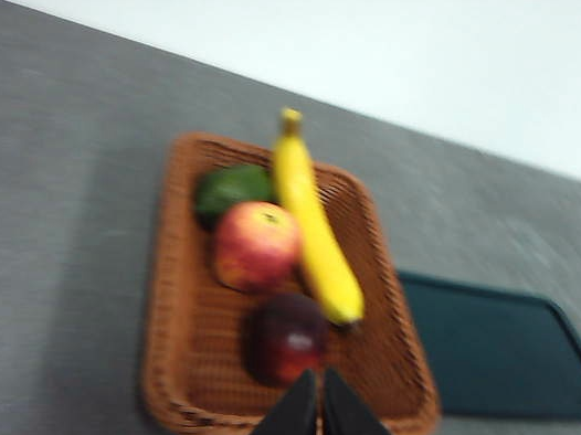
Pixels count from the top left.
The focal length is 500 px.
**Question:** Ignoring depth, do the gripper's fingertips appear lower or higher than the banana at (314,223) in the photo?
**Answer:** The gripper's fingertips are lower in the photo.

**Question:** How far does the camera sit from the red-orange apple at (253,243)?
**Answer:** Roughly 37 cm.

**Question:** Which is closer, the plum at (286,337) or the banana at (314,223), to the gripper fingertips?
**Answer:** The plum is nearest.

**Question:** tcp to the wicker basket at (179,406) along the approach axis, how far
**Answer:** Close to 12 cm.

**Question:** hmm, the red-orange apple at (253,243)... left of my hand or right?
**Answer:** Left, no doubt.

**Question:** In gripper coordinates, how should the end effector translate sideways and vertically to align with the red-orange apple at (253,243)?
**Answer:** The gripper should go 5 cm to the left and 5 cm down.

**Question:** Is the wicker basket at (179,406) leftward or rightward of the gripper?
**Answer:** Easy: left.

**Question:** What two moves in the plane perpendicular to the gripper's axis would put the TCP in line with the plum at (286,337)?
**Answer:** To center the plum at (286,337) on the tool axis, the gripper moves 2 cm to the left and 9 cm down.

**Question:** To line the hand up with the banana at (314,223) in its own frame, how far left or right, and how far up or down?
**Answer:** Aligning the claw with the banana at (314,223) in the tool frame takes 1 cm to the left and 5 cm down.

